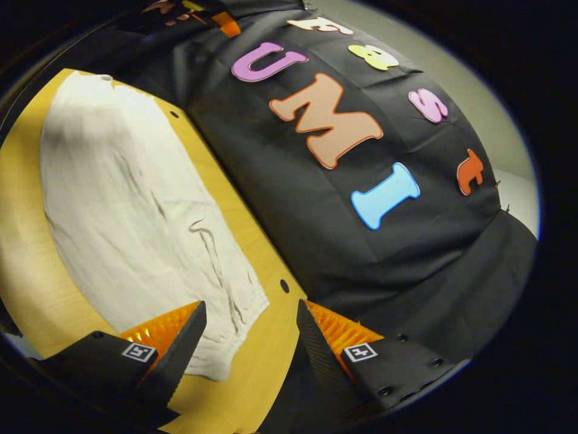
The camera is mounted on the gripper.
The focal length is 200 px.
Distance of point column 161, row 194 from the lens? 12.0 in
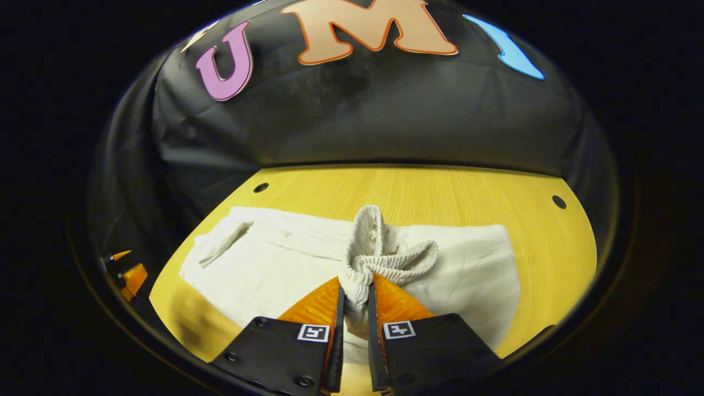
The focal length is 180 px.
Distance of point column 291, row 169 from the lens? 22.2 in
